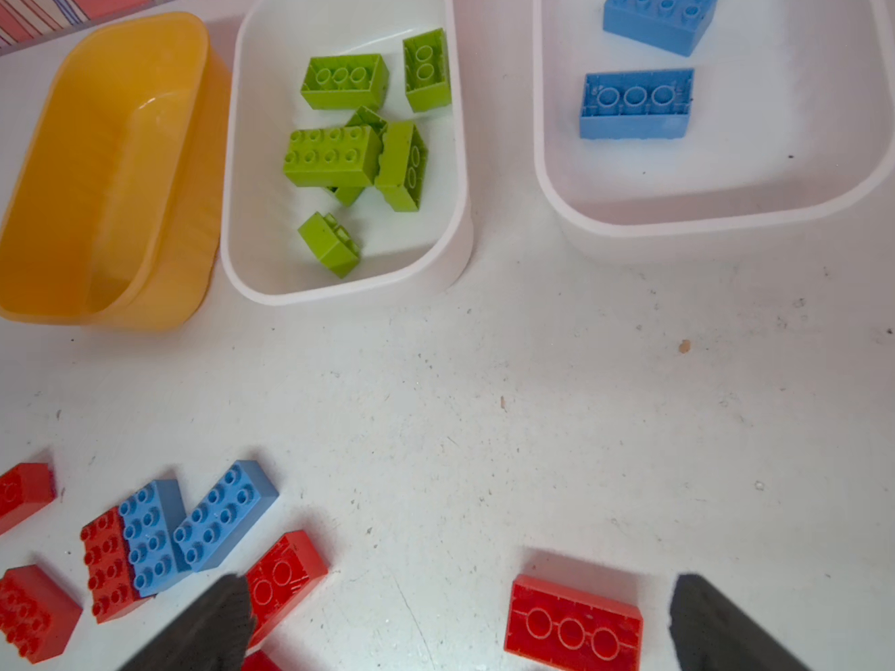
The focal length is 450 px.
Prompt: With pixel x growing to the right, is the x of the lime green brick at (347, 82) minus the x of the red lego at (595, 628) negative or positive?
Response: Negative

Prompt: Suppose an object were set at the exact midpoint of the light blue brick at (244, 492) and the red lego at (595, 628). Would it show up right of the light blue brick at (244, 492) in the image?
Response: Yes

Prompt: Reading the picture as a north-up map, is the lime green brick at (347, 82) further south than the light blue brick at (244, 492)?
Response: No

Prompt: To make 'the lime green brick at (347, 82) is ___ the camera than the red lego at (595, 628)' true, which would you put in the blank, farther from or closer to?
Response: Farther from

